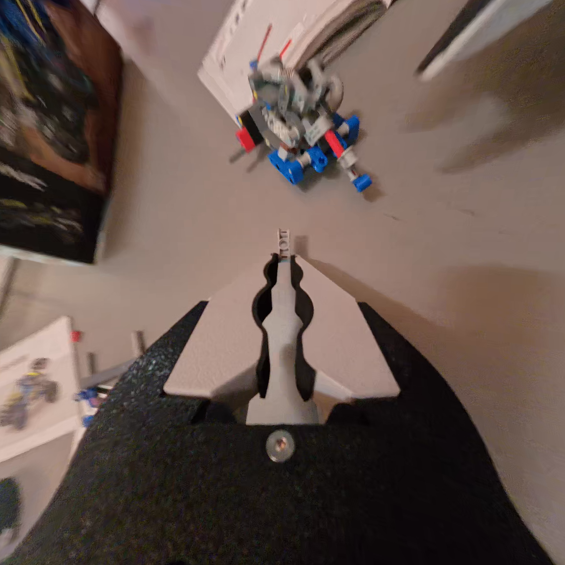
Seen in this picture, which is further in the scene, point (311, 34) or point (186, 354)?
point (311, 34)

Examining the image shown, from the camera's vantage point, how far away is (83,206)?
22.1 cm

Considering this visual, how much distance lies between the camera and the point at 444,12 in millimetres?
164

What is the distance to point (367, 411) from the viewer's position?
2.36 inches

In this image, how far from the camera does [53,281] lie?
25.5 centimetres

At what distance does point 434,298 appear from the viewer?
0.138 metres

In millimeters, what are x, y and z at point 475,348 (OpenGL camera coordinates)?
(104, -36, -128)

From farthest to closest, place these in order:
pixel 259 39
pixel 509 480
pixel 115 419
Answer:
pixel 259 39 → pixel 509 480 → pixel 115 419

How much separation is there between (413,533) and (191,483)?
39mm

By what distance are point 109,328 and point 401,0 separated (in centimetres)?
35.5

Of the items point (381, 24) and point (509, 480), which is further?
point (381, 24)

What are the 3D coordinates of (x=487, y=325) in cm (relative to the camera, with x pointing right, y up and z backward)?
(11.0, -2.3, -12.8)

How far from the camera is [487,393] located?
0.123m

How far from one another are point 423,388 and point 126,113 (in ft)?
1.175

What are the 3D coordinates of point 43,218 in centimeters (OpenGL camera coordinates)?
(-19.6, 5.2, -19.4)

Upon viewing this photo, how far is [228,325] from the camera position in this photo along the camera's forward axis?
86 mm

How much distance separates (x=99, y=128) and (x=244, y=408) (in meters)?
0.300

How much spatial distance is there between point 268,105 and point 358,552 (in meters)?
0.199

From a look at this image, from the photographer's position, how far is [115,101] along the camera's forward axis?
26.0 centimetres

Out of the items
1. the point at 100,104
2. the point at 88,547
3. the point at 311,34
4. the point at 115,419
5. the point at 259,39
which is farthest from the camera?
the point at 100,104

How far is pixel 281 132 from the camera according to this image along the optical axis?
0.526ft

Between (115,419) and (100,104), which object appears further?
(100,104)

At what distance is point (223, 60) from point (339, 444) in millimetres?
295
